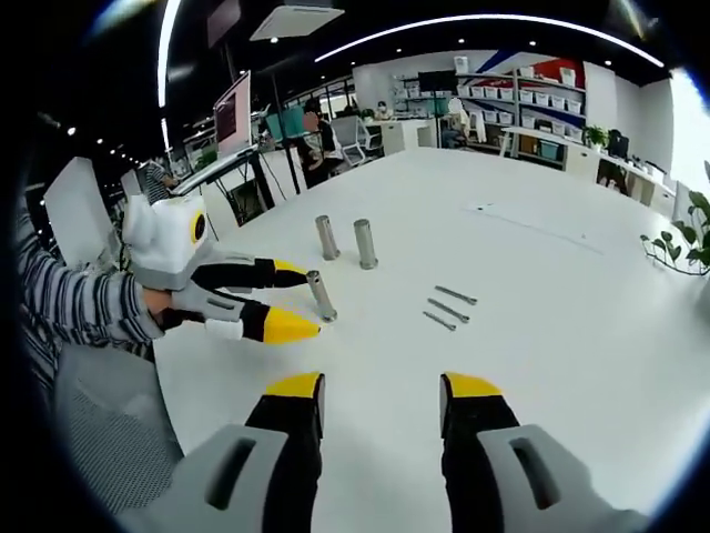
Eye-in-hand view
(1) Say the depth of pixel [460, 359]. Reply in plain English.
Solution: It's roughly 19 cm from the lens.
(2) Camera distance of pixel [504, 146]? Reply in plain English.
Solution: Depth: 226 cm.
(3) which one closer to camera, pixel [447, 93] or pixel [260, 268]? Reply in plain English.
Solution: That would be pixel [260, 268].
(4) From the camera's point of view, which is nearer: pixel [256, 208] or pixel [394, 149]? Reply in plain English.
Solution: Should be pixel [256, 208].
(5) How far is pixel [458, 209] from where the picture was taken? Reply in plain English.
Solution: Approximately 42 cm.
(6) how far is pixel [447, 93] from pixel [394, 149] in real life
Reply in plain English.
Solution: Close to 263 cm.
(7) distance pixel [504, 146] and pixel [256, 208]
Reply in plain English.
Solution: Looks like 303 cm.
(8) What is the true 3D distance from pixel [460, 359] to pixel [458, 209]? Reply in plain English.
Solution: The distance is about 32 cm.
